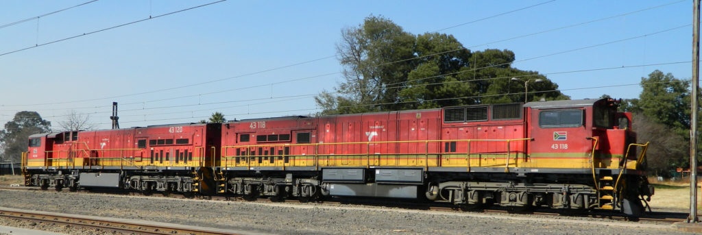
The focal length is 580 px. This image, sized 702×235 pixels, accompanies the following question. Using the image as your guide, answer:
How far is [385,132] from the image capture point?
19953 mm

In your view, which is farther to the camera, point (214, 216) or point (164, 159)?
point (164, 159)

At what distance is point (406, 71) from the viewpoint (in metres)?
46.9

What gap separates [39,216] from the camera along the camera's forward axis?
16.1 m

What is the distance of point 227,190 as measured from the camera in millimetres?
24109

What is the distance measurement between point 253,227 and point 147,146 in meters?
15.9

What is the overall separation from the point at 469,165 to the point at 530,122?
215 cm

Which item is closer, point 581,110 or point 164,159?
point 581,110

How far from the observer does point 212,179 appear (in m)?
25.0

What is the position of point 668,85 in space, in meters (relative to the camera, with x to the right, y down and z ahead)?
(36.51, -3.71, 66.94)

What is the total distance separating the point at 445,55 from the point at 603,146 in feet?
105

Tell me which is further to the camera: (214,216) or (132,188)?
(132,188)

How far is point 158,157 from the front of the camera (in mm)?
26766

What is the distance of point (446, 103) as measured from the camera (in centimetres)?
4162

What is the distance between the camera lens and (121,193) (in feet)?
92.5

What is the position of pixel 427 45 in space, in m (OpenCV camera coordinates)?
(6.24, -5.87, 47.44)

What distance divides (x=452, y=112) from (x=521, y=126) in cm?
237

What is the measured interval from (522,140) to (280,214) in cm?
719

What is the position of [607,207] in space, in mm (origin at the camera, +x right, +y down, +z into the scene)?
(6692, 2365, 15195)

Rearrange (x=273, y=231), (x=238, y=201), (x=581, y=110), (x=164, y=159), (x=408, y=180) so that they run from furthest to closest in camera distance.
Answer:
1. (x=164, y=159)
2. (x=238, y=201)
3. (x=408, y=180)
4. (x=581, y=110)
5. (x=273, y=231)

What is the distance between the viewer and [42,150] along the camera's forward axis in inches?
1253

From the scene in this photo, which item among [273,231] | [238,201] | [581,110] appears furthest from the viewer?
[238,201]

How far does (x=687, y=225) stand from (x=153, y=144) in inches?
866
